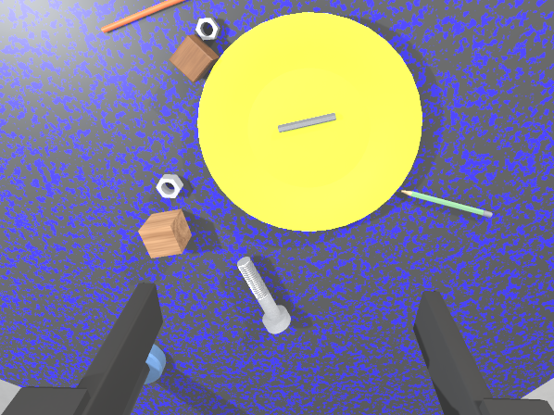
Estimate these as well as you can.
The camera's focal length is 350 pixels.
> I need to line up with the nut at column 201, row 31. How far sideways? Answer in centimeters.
For the nut at column 201, row 31: 9 cm left.
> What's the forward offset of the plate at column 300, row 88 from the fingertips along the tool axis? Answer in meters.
0.28 m or so.
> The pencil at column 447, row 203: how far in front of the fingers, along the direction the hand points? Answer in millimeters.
Something like 275 mm.
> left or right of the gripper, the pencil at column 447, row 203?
Pretty sure it's right.
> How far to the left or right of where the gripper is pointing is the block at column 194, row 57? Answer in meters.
0.10 m left, roughly.
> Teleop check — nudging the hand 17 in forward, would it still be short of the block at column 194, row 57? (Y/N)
N
